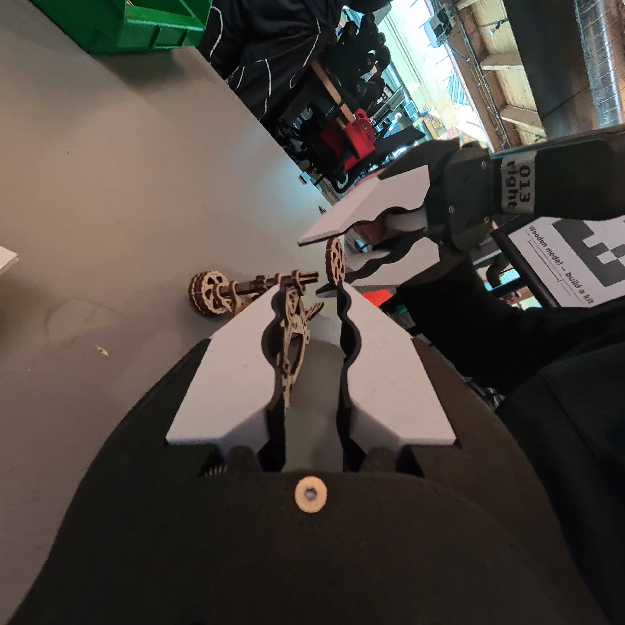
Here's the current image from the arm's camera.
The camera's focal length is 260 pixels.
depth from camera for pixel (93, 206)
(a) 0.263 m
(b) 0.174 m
b
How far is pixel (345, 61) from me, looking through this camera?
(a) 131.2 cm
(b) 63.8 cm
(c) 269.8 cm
a
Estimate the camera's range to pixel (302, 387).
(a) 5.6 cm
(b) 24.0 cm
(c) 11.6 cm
b
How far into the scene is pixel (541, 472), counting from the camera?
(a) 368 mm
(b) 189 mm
b
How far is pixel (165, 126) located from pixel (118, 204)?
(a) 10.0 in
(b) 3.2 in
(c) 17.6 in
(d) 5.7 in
d
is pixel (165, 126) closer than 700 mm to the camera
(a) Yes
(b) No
a
